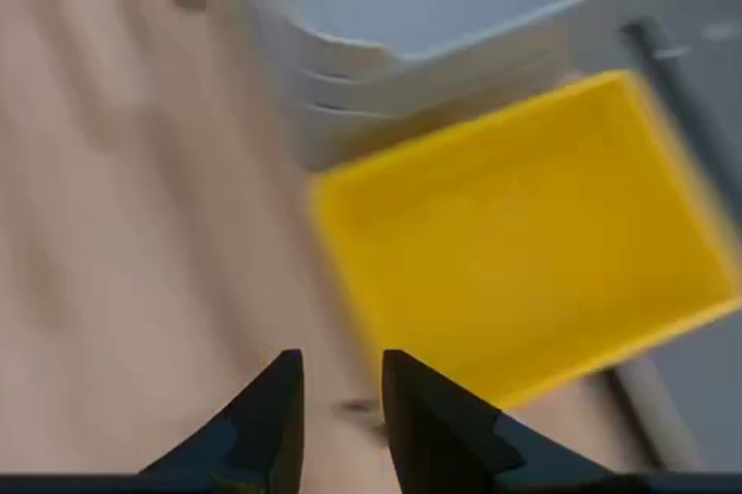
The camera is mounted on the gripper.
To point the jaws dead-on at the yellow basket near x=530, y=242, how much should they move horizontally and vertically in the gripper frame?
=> right by 12 centimeters; down by 2 centimeters
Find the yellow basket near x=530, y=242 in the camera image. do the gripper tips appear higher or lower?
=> lower
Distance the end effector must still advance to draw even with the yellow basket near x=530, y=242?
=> 17 centimeters
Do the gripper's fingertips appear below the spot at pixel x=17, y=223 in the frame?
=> yes
